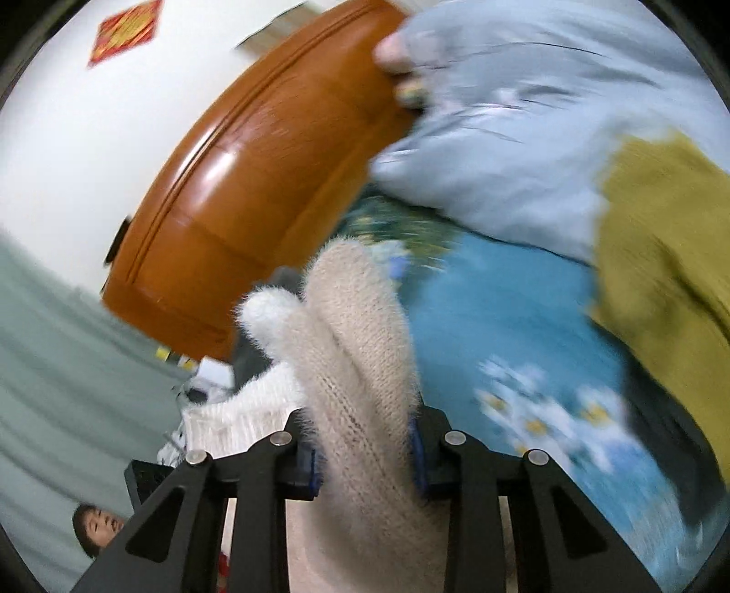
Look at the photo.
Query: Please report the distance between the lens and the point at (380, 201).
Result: 76.9 cm
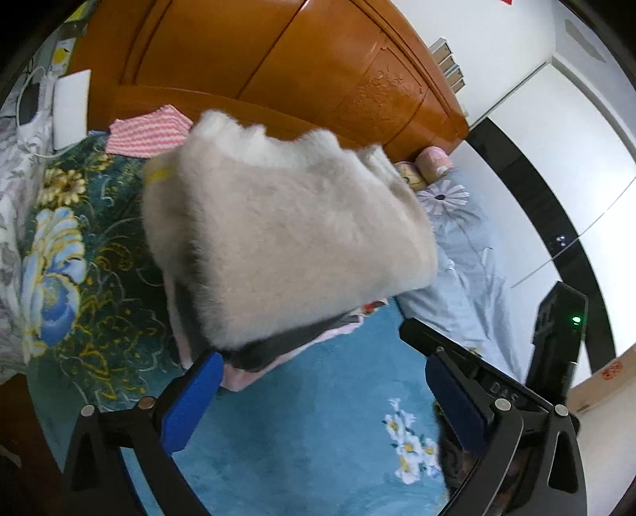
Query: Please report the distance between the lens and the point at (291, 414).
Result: 30.5 cm
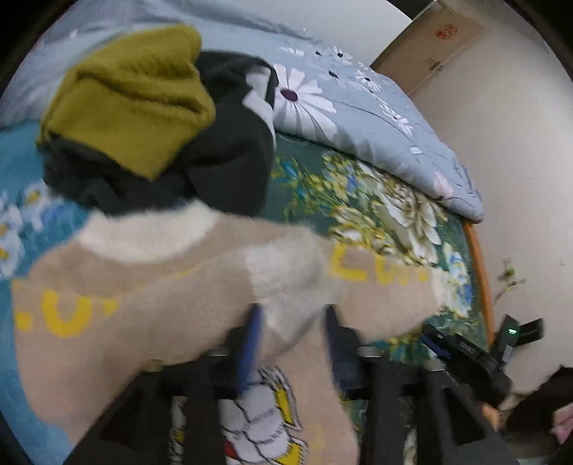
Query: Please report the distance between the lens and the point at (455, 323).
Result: 41.1 cm
